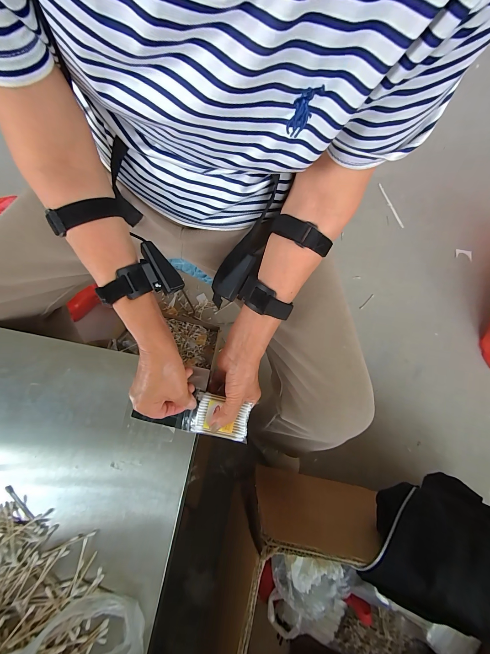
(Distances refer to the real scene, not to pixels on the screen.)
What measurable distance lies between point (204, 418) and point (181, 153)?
0.328m

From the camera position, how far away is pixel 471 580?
403mm

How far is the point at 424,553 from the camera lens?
42.3 cm

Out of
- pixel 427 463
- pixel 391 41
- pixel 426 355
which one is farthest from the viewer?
pixel 426 355

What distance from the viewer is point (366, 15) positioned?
0.141m

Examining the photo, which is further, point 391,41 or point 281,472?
point 281,472

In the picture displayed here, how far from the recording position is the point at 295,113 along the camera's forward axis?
0.195 meters

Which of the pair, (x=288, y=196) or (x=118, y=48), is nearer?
(x=118, y=48)

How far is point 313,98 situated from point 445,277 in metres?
1.018

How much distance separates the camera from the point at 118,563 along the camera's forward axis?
361 millimetres

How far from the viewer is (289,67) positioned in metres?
0.165

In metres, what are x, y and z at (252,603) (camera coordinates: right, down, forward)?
(0.011, 0.417, 0.404)

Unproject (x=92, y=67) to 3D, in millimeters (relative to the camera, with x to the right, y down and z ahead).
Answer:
(-105, -178, 184)

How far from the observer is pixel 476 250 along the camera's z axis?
1.004 meters

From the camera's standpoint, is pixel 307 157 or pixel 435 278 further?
pixel 435 278

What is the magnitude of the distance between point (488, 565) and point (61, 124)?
79.6 cm

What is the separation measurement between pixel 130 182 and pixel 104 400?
307 millimetres

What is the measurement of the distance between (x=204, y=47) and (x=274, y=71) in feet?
0.149

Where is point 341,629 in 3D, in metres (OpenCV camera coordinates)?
(0.236, 0.741, 0.659)

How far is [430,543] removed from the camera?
0.430 m

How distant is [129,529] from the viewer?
0.370 metres

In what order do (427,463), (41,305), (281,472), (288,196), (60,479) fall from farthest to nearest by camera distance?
1. (427,463)
2. (281,472)
3. (41,305)
4. (60,479)
5. (288,196)

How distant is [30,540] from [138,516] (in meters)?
0.145
